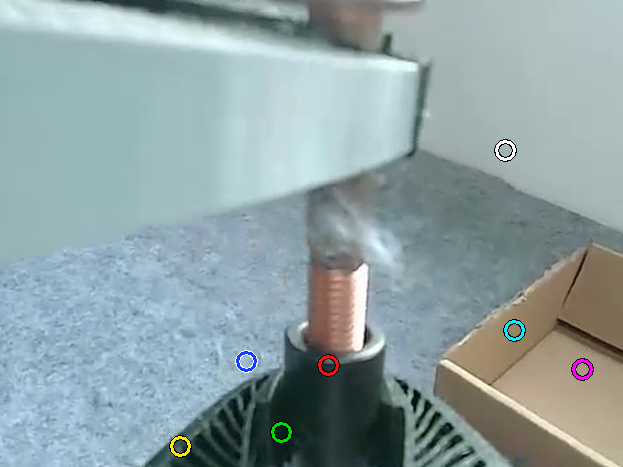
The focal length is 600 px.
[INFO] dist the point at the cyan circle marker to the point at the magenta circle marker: 0.053 m
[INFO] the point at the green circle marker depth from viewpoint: 0.110 m
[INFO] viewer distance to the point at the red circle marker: 0.100 m
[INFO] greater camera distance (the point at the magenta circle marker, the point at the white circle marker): The point at the white circle marker
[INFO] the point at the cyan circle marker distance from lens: 0.308 m
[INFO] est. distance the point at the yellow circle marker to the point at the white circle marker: 0.490 m
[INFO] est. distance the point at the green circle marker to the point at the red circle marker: 0.019 m
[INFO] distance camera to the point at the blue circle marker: 0.330 m
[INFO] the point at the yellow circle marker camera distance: 0.097 m
